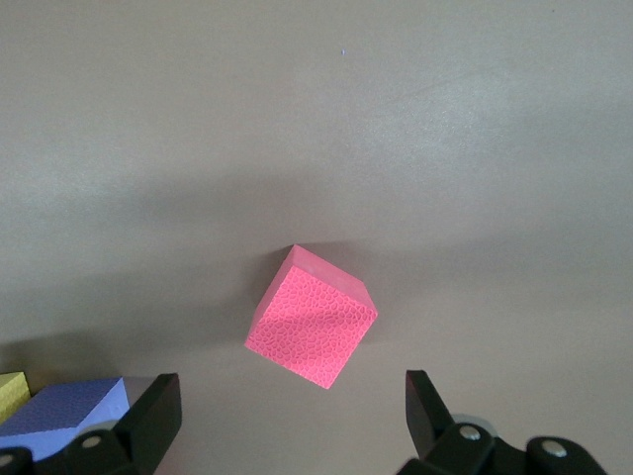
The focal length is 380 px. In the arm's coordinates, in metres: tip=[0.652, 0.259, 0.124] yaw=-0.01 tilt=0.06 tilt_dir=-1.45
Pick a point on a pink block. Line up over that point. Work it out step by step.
Pink block: pixel (315, 312)
Going straight down, the gripper lands at: (298, 319)
Offset right in the picture ~ 0.010 m
Offset up in the picture ~ 0.004 m
Picture right, in the arm's axes = (cos(yaw), sin(yaw)) = (cos(-0.01), sin(-0.01)) = (1.000, -0.010)
Picture up, in the arm's axes = (-sin(yaw), cos(yaw)) = (0.010, 1.000)
Move = offset right * picture right + offset up * picture up = 0.010 * (1.000, -0.010) + 0.004 * (0.010, 1.000) = (0.010, 0.004) m
New position = tip + move = (0.652, 0.259) + (0.010, 0.004) = (0.662, 0.263) m
Distance to move = sqrt(0.010**2 + 0.004**2) = 0.011 m
Lined up already (within 0.02 m)? 0.011 < 0.02, so yes
